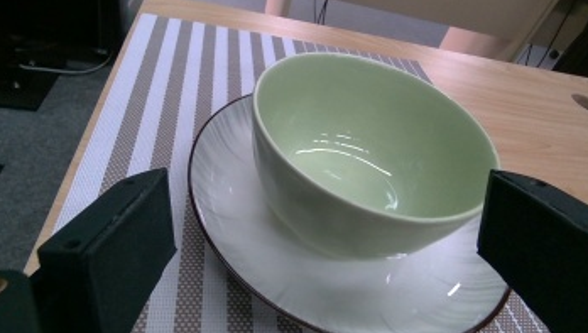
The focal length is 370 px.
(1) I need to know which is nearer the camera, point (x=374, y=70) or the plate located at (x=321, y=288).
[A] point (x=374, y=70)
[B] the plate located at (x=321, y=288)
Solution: B
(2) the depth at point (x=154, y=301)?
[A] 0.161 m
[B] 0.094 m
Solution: A
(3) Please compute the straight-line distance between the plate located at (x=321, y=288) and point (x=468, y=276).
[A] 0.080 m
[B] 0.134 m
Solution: A
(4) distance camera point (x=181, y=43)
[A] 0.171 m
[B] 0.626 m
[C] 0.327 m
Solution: C
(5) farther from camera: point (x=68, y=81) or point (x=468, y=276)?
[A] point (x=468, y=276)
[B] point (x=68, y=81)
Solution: B
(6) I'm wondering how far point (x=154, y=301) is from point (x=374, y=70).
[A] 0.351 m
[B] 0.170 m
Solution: B
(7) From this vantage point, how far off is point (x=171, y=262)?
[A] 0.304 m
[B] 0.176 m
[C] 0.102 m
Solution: B
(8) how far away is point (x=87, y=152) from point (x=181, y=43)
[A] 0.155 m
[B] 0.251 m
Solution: A
